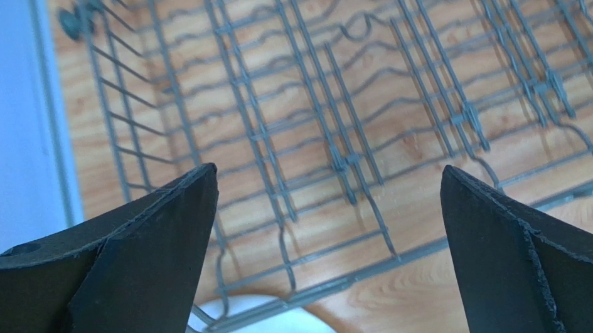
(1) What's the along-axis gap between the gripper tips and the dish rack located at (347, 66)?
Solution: The dish rack located at (347, 66): 22.3 cm.
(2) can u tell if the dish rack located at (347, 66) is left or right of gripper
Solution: Right, that's it.
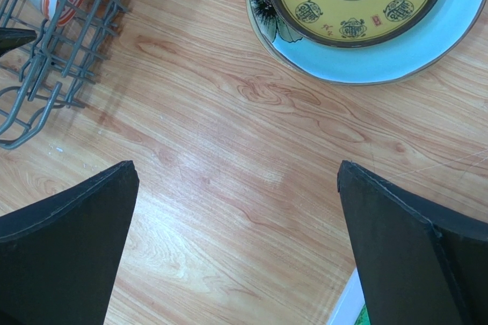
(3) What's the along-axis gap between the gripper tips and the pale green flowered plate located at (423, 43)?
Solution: The pale green flowered plate located at (423, 43): 15.4 cm.
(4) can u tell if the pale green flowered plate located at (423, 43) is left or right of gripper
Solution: Right, that's it.
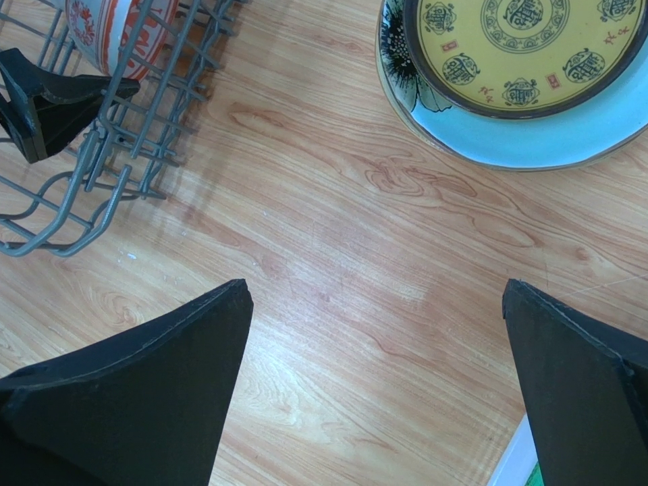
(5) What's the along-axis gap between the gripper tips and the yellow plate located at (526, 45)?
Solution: The yellow plate located at (526, 45): 19.5 cm.
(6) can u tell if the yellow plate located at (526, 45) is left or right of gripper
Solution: Right, that's it.
